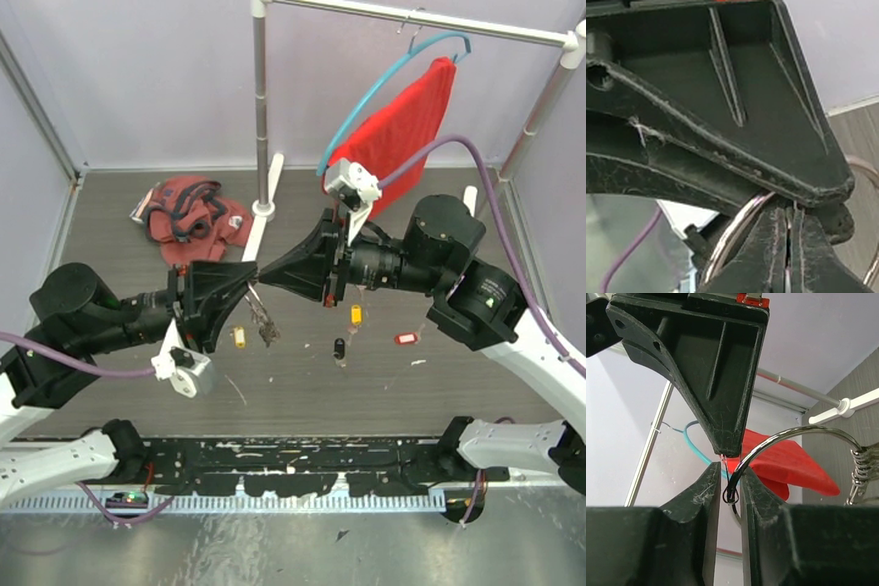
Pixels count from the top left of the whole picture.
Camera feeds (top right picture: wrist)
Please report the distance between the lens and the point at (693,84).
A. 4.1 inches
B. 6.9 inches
B
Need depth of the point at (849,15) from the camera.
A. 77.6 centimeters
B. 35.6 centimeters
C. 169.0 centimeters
A
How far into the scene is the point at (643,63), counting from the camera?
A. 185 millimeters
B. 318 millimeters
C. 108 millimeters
A
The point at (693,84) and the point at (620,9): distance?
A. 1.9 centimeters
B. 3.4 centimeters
B
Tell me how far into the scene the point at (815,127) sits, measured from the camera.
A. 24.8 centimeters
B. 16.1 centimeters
B
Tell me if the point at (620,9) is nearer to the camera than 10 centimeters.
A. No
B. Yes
A
